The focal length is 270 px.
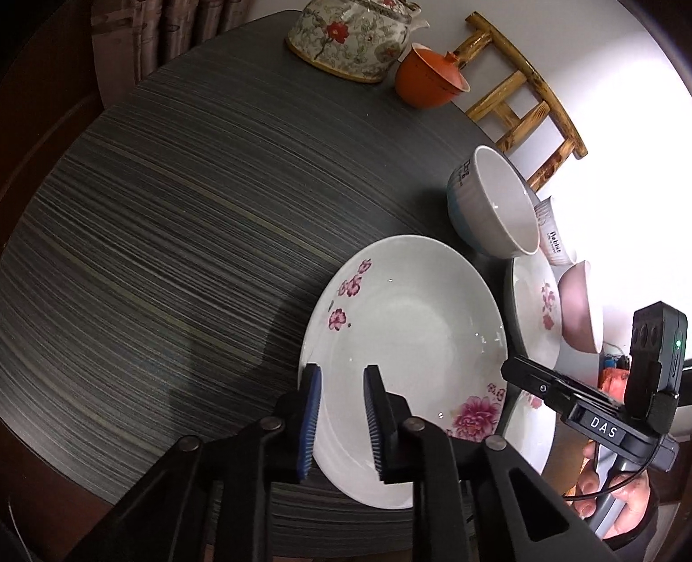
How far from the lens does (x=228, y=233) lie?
0.478ft

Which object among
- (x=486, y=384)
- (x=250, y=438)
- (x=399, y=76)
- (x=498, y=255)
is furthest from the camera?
(x=399, y=76)

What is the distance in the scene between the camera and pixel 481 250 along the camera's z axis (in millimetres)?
219

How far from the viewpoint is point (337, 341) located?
148 millimetres

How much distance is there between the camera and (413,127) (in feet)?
0.856

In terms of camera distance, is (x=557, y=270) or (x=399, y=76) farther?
(x=557, y=270)

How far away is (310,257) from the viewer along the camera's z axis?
0.166 metres

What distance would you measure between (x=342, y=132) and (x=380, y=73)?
121mm

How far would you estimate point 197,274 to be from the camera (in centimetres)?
13.2

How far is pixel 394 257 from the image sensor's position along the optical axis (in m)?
0.163

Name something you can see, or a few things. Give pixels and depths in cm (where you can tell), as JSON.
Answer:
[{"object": "wooden chair", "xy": [521, 93]}, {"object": "dark table", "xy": [170, 216], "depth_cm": 13.1}, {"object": "large white plate", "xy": [416, 330], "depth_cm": 17.7}]

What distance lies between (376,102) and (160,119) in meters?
0.211

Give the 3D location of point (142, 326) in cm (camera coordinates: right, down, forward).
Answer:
(-10.8, 2.2, 11.1)

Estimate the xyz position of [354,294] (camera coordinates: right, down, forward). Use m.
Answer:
(0.005, 0.008, 0.155)

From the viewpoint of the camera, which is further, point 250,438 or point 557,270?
point 557,270

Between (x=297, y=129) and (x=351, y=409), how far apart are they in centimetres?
20.3

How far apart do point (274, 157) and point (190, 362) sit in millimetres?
143

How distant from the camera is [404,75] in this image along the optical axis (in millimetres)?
235
